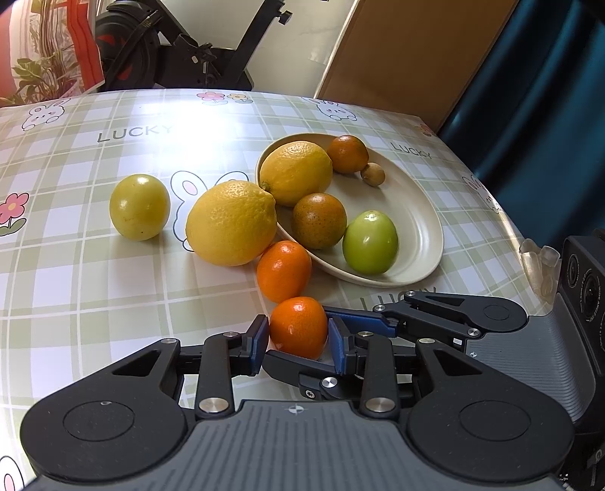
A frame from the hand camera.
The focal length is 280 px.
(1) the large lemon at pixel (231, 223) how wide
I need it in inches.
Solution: 2.3 inches
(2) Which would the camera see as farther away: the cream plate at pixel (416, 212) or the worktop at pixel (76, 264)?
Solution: the cream plate
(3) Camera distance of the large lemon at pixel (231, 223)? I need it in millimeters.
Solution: 160 millimeters
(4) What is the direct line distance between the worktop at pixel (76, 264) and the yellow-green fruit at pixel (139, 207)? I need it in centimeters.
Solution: 6.9 centimeters
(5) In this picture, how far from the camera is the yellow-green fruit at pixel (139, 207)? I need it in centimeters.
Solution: 16.2 centimeters
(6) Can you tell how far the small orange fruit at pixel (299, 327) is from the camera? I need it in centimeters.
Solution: 14.6 centimeters
